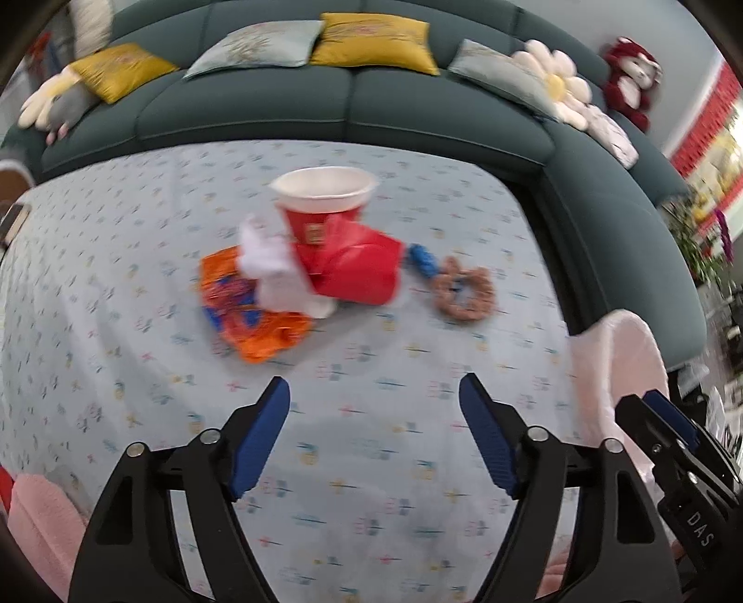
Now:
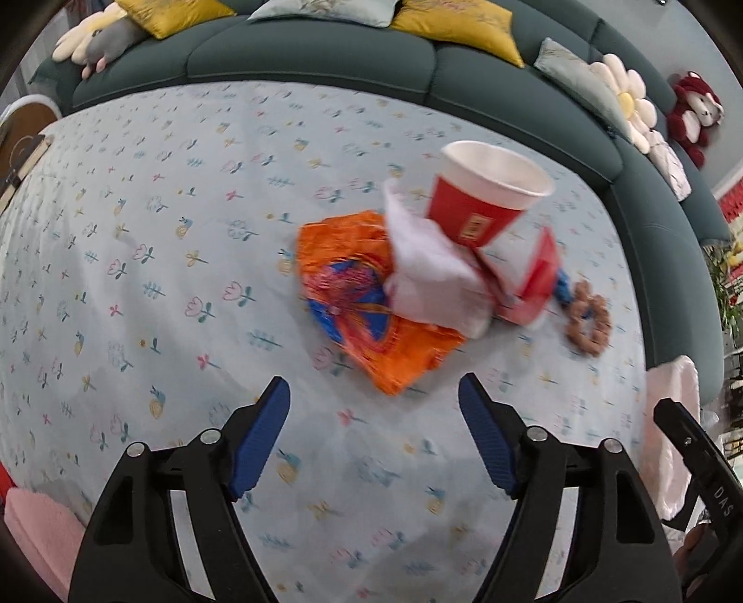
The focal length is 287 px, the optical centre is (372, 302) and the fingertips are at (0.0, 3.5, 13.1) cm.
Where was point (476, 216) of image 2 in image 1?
[310, 226]
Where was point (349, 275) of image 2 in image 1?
[230, 286]
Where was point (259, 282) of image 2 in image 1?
[179, 301]
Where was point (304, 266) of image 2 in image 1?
[203, 285]
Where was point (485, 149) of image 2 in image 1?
[312, 173]
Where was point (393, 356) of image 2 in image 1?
[258, 337]
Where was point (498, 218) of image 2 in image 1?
[330, 222]
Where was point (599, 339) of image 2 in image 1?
[477, 307]
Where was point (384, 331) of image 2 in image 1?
[256, 322]
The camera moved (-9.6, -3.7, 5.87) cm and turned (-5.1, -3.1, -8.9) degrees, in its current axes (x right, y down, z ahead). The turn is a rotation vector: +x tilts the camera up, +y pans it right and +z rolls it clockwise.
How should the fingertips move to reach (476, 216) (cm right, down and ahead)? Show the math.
In image 1: (310, 226)
Lens distortion: too large to triangulate
Estimated depth ~ 17.6 cm
Right of the camera ~ 6.9 cm
Down from the camera ~ -5.7 cm
Offset = (right, down, depth) - fingertips = (6.9, -5.7, 17.6) - (0.0, 3.5, 13.1) = (6.9, -9.2, 4.5) cm
Between the fingers? no
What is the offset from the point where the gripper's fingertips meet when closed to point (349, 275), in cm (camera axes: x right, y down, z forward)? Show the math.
In image 1: (230, 286)
Lens distortion: too large to triangulate
Estimated depth ~ 18.0 cm
Right of the camera = (x - centre x) * depth / focal length = (349 - 372) * 18.0 / 287 = -1.4 cm
Down from the camera = (y - centre y) * depth / focal length = (275 - 302) * 18.0 / 287 = -1.7 cm
Offset = (right, down, depth) - fingertips = (-1.4, -1.7, 18.0) - (0.0, 3.5, 13.1) = (-1.4, -5.2, 4.9) cm
Between the fingers? no
